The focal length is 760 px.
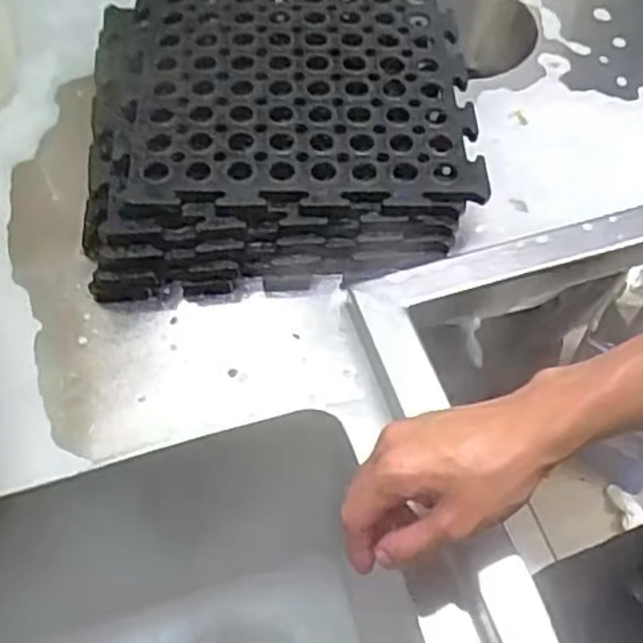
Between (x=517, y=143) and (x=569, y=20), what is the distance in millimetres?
199

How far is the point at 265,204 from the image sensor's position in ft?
2.037

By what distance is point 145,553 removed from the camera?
0.802 m

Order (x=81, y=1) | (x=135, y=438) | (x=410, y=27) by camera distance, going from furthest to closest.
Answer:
1. (x=81, y=1)
2. (x=410, y=27)
3. (x=135, y=438)

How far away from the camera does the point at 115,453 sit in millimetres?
567

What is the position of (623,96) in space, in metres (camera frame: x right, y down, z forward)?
(0.313, -0.233, 0.788)

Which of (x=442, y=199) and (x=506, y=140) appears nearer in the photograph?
(x=442, y=199)

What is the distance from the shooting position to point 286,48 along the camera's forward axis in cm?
72.1

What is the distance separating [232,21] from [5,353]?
1.237ft

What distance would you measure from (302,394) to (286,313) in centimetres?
7.9

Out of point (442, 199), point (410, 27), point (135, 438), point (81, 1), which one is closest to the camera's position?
point (135, 438)

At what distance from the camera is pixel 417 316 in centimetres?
60.9

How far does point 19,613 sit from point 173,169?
0.484 metres

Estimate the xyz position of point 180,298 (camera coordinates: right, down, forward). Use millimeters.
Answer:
(-117, -18, 642)

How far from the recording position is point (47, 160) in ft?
2.442

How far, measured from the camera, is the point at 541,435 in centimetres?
40.6

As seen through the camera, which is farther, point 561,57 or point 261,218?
point 561,57

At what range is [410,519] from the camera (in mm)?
451

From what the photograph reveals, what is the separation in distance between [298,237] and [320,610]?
419 millimetres

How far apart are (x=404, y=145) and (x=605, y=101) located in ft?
0.871

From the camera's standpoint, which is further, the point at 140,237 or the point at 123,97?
the point at 123,97

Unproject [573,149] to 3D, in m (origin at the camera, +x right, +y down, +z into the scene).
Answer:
(0.253, -0.172, 0.763)

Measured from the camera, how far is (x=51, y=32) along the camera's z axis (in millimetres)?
852
